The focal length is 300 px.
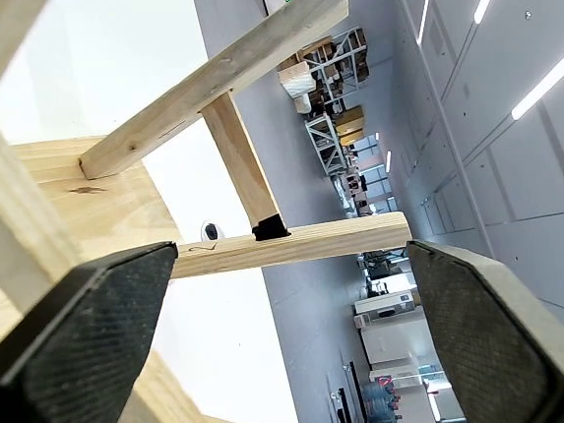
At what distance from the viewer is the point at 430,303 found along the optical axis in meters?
0.09

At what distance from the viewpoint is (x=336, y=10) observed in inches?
6.44

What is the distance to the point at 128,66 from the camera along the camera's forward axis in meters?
0.36

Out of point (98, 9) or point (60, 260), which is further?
point (98, 9)

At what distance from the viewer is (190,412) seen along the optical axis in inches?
5.31

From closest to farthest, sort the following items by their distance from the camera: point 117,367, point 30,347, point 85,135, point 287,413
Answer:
point 30,347 → point 117,367 → point 85,135 → point 287,413

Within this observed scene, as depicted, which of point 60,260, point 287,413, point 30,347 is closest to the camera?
point 30,347

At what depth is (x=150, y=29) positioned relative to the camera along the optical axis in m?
0.43

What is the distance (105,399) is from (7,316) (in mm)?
140

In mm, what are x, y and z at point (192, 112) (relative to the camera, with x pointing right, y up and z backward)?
(-56, 61, -192)

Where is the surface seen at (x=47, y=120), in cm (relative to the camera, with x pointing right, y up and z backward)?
(-17.9, 6.9, -23.6)

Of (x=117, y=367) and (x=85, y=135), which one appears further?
(x=85, y=135)

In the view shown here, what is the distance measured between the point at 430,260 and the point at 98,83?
0.34 m

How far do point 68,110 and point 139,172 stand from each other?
70 mm

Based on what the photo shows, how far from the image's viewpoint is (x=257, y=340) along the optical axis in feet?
1.39

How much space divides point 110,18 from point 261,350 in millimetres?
456

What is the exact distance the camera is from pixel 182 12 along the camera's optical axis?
21.69 inches

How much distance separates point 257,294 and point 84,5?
1.337 feet

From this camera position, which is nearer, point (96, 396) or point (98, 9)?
point (96, 396)

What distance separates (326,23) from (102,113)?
231mm

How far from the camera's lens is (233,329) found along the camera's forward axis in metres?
0.38

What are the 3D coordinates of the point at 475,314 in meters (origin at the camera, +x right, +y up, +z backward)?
(0.042, -0.023, -0.064)

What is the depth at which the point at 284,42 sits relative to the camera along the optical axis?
0.555ft
